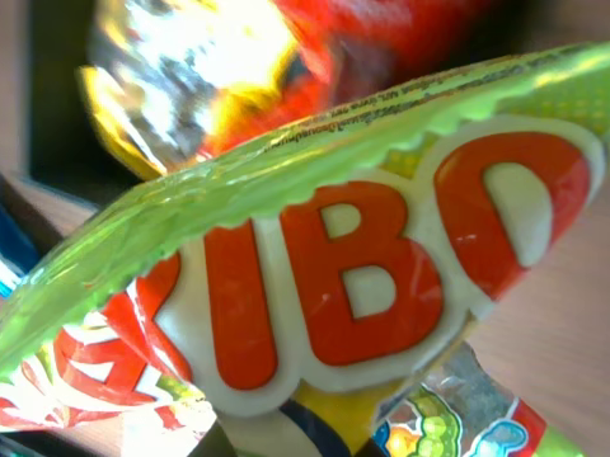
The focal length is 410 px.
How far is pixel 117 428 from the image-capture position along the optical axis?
0.353 m

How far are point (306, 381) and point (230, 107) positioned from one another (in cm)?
15.8

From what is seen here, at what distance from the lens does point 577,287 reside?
21.8 centimetres

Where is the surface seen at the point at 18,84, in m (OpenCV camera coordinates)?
(-0.196, -0.099, 0.269)

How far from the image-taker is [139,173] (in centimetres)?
21.0

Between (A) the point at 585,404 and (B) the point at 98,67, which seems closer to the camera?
(B) the point at 98,67

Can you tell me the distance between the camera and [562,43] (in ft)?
0.616

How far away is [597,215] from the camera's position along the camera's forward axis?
0.205m

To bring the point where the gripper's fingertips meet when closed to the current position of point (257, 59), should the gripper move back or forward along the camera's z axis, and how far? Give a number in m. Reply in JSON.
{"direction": "forward", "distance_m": 0.090}

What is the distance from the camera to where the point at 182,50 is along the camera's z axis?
0.188 m

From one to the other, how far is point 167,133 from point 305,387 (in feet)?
0.565

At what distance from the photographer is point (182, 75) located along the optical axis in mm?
194

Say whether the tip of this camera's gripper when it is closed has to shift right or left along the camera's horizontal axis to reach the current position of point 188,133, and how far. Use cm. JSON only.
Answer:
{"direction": "left", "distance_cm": 5.3}

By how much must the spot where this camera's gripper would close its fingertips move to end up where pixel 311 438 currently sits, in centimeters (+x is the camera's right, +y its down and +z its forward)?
(0.6, -0.6, -3.9)

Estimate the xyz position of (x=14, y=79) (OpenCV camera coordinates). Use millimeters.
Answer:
(-198, -102, 269)

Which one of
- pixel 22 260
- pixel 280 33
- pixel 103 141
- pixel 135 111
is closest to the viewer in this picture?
pixel 280 33

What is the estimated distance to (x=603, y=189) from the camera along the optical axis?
202mm

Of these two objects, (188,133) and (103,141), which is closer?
(188,133)

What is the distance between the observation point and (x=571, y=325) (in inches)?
8.84

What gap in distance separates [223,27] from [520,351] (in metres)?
0.231

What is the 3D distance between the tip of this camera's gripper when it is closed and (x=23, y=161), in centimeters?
17.3

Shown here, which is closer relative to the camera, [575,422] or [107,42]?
[107,42]

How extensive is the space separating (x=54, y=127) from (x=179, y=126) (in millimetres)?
62

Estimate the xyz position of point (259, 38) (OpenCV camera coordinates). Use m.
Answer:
(-0.020, -0.085, 0.183)

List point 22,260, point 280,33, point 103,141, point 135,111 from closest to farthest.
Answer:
1. point 280,33
2. point 135,111
3. point 103,141
4. point 22,260

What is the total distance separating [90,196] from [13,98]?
14.6 centimetres
